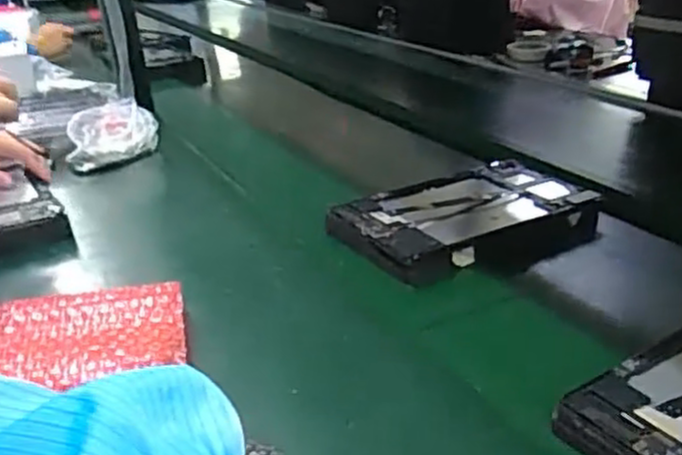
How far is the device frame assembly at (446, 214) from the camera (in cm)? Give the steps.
Endpoints: (359, 254), (594, 190)
True size ≈ 24.4 cm
Apparent size = √((594 − 359)² + (254 − 190)²) = 244 px
Focal length ≈ 710 px
Depth = focal length × true size / apparent size = 710 × 24.4 / 244 = 71.0 cm
